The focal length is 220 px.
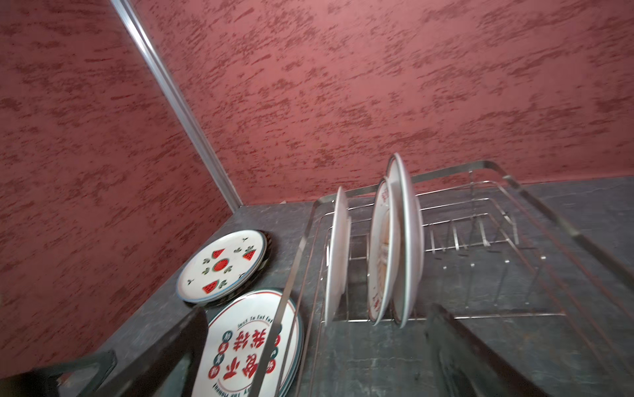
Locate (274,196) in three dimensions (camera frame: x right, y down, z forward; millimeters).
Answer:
(-139, 11, 798)

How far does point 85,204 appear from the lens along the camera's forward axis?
0.532 meters

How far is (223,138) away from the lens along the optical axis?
0.747 meters

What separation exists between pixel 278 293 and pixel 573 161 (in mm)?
584

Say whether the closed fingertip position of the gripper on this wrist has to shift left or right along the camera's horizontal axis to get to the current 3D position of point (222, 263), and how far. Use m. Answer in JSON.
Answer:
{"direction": "left", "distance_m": 0.216}

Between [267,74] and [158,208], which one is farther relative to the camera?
[158,208]

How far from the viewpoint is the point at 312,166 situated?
65.8cm

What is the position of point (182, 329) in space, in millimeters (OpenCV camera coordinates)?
(-47, 46, 80)

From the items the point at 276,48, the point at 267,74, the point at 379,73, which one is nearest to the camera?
the point at 379,73

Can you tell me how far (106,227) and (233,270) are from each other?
0.358 m

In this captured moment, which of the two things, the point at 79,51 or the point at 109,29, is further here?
the point at 109,29

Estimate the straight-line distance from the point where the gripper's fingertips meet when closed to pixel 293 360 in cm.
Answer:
25.8

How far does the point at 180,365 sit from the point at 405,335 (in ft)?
0.981

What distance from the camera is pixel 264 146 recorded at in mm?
692

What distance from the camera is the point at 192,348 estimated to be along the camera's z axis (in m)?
0.085

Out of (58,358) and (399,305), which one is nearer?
(399,305)

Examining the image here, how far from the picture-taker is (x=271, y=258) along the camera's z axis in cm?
53.4

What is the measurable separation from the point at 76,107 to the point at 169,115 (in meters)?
0.215

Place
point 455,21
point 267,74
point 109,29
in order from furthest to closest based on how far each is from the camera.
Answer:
1. point 109,29
2. point 267,74
3. point 455,21

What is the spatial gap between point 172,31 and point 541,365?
92.6cm

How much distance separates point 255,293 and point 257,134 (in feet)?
1.423

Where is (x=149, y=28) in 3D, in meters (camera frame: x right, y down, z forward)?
(-0.466, -0.437, 0.635)

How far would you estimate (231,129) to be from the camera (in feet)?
2.325

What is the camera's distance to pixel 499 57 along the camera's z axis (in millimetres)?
375

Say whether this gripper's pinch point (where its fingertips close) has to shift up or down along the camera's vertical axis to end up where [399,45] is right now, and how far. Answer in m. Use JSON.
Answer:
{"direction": "up", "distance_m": 0.309}

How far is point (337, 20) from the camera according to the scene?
0.436 metres

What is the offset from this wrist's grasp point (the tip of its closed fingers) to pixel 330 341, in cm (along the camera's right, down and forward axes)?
(2.7, 15.2, 23.1)
